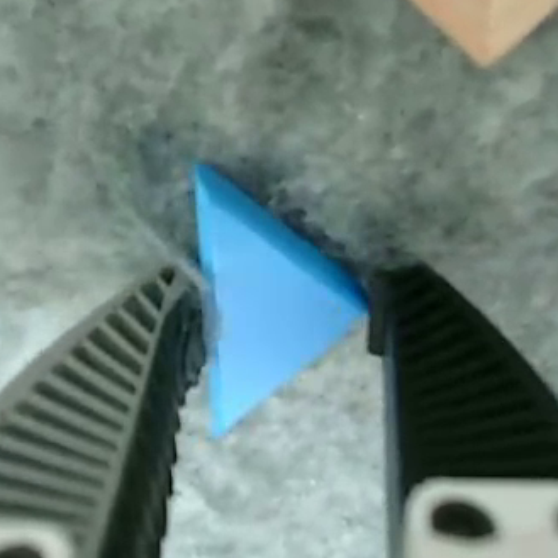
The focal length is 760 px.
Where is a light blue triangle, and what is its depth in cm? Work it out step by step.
Location: (262, 289)
Edges: (207, 301), (364, 291)
Span in pixels = √((364 − 207)² + (301 − 291)²) = 157 px
True span ≈ 2.4 cm
Depth = focal length × true span ÷ span in pixels = 760 × 2.4 ÷ 157 = 11.6 cm
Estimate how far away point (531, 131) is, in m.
0.11
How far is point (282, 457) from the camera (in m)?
0.14
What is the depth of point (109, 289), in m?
0.12
